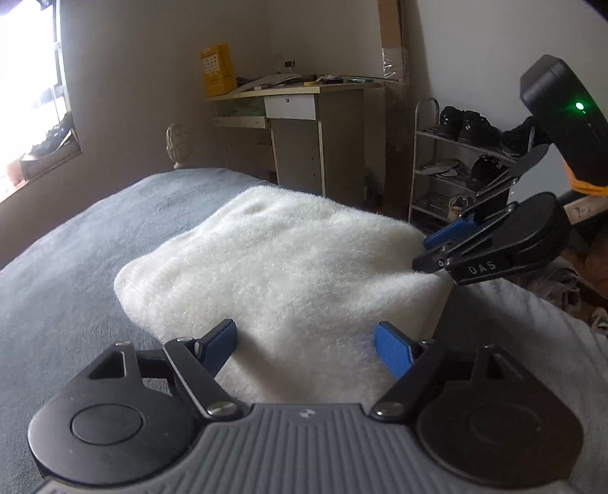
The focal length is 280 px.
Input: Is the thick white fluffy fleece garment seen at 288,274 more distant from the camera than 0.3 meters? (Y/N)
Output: N
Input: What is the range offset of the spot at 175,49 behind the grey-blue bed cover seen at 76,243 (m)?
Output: approx. 0.593 meters
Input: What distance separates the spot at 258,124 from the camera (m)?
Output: approx. 1.161 meters
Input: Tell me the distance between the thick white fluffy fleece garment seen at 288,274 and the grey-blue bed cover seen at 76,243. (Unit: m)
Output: approx. 0.564 meters
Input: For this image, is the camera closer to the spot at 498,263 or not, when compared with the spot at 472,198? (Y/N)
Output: Y
